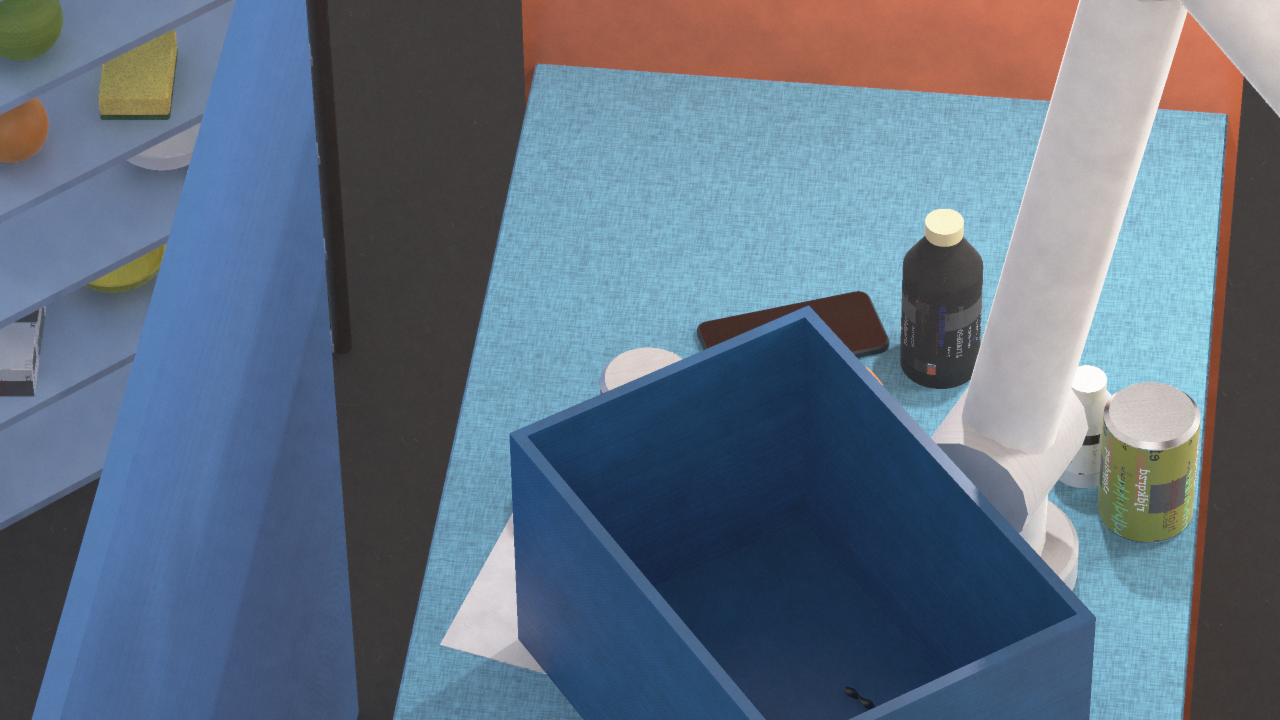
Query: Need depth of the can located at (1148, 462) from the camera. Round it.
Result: 4.1 meters
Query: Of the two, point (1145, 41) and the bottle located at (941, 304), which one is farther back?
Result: the bottle located at (941, 304)
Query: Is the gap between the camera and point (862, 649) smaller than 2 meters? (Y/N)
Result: N
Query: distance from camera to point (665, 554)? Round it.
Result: 4.1 meters
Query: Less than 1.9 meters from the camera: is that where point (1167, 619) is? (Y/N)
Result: N
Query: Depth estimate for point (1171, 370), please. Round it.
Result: 4.3 meters
